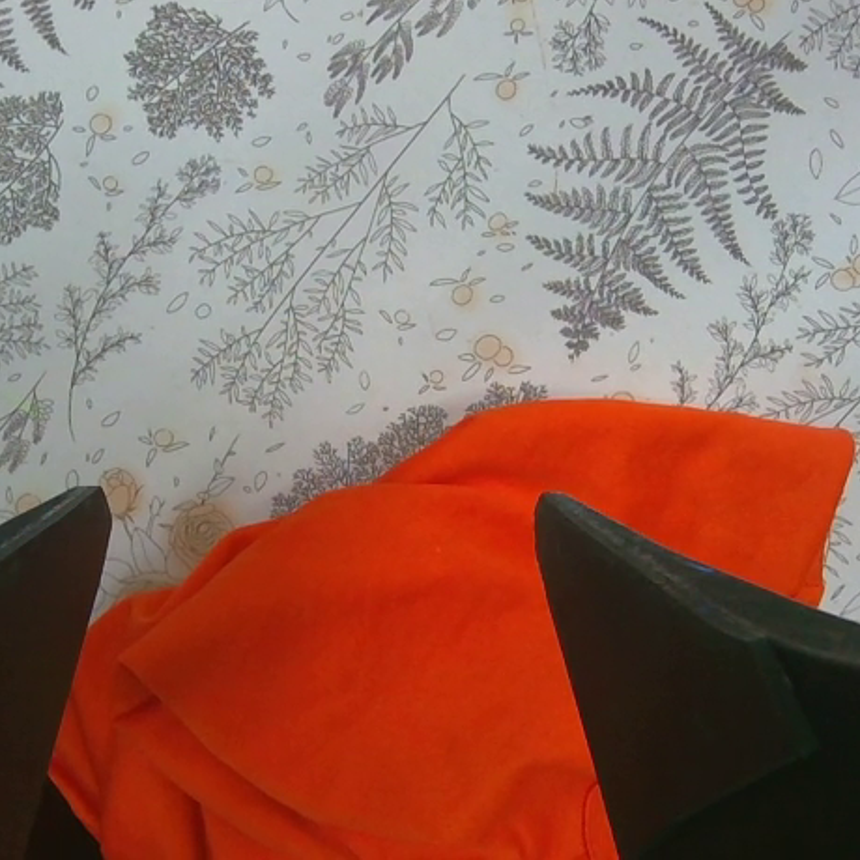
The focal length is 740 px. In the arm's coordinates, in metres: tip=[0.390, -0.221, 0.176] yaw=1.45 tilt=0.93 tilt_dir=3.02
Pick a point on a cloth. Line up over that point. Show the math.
Cloth: at (346, 690)
Where the gripper would land: (324, 485)
Error right in the picture ≈ 0.008 m
Error up in the picture ≈ -0.071 m
Picture right, in the arm's axes = (cos(yaw), sin(yaw)) = (cos(1.45), sin(1.45)) = (0.121, 0.993)
Picture up, in the arm's axes = (-sin(yaw), cos(yaw)) = (-0.993, 0.121)
Move = error right * picture right + error up * picture up = 0.008 * (0.121, 0.993) + (-0.071) * (-0.993, 0.121) = (0.071, -0.001) m
Target = tip + move = (0.390, -0.221) + (0.071, -0.001) = (0.461, -0.222) m
Distance to move = sqrt(0.071^2 + (-0.001)^2) = 0.071 m
Lined up to begin with (within 0.02 m)? 0.071 >= 0.02, so no
